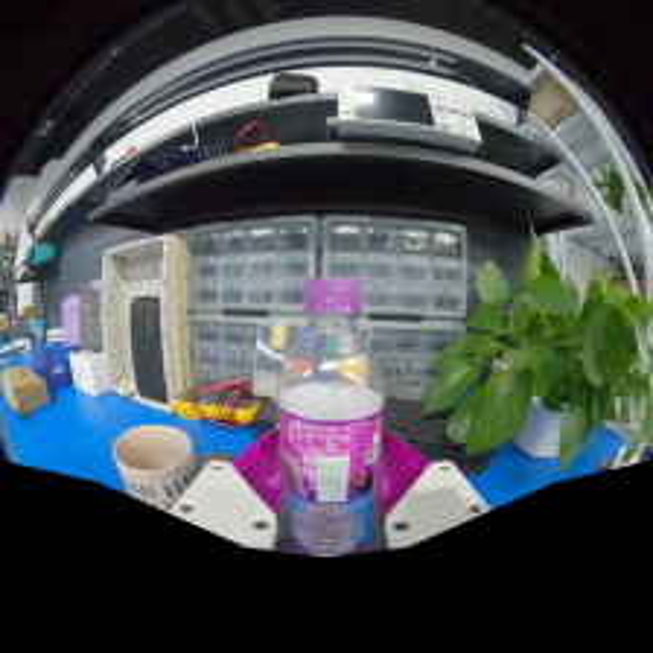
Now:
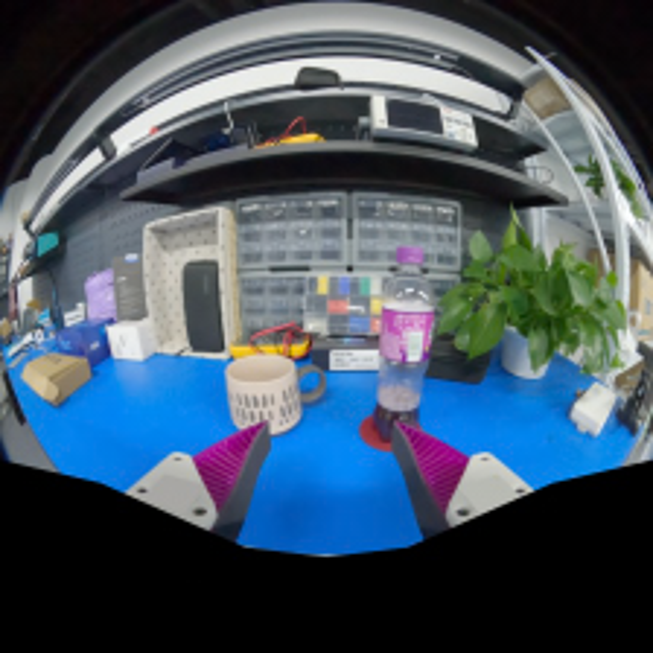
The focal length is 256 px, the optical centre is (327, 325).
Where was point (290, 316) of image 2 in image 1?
[245, 371]
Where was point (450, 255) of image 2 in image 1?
[452, 296]
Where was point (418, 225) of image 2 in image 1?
[409, 258]
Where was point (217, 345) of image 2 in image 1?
[160, 395]
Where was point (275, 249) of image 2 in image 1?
[230, 287]
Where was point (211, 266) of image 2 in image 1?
[154, 304]
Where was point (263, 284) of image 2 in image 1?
[217, 329]
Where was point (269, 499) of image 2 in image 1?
hidden
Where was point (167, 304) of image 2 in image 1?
[125, 340]
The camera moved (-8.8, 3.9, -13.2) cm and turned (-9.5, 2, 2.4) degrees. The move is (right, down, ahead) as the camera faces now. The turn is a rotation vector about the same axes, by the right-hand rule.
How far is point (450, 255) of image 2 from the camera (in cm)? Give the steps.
In image 1: (452, 296)
Lens distortion: too large to triangulate
Depth ≈ 55.7 cm
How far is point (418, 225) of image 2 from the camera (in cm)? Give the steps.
In image 1: (409, 258)
Lens distortion: too large to triangulate
Depth ≈ 54.4 cm
